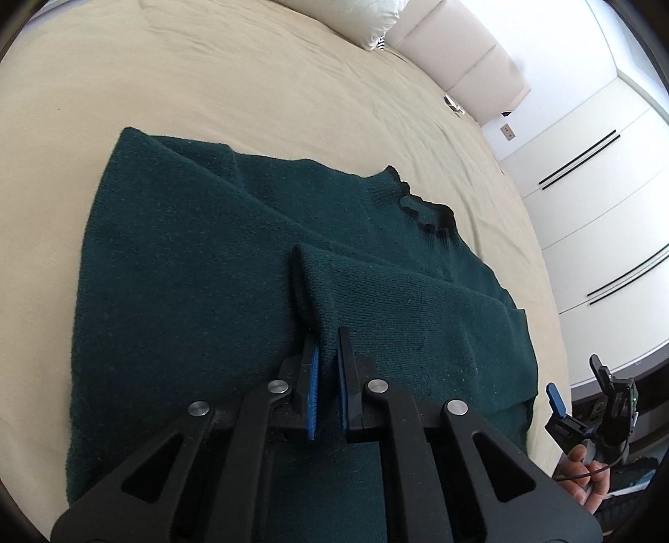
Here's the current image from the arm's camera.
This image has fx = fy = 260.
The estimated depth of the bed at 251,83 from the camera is 19.2 cm.
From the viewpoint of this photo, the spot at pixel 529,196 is 165.0 cm away.
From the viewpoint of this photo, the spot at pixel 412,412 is 6.4 cm away.
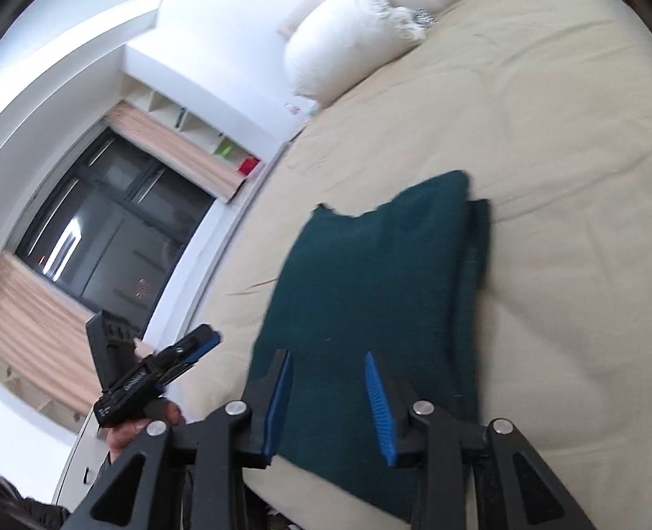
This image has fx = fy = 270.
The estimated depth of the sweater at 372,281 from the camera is 23.8 cm.
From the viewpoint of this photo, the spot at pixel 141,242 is 207.2 cm away.
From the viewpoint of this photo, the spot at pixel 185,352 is 24.0 cm away.
